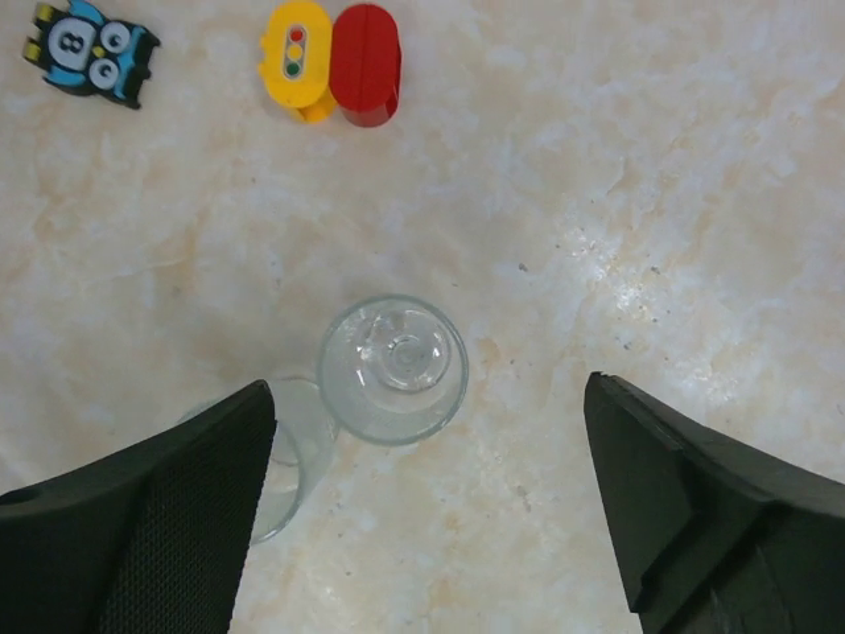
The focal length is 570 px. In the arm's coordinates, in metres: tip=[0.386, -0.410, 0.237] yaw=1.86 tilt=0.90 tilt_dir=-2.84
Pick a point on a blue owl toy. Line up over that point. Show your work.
Blue owl toy: at (91, 49)
Where the gripper would land: (445, 357)
Offset right in the picture: about -0.216 m
Offset up in the picture: about 0.189 m
Picture right, in the arm's axes = (cos(yaw), sin(yaw)) = (cos(1.86), sin(1.86)) = (-0.285, 0.958)
Picture up, in the arm's axes = (-sin(yaw), cos(yaw)) = (-0.958, -0.285)
Move = offset right * picture right + offset up * picture up = -0.216 * (-0.285, 0.958) + 0.189 * (-0.958, -0.285) = (-0.120, -0.261) m
New position = tip + move = (0.386, -0.410) + (-0.120, -0.261) = (0.266, -0.671) m
Distance to move = sqrt((-0.120)^2 + (-0.261)^2) = 0.287 m
Lined up already (within 0.02 m)? 0.287 >= 0.02, so no
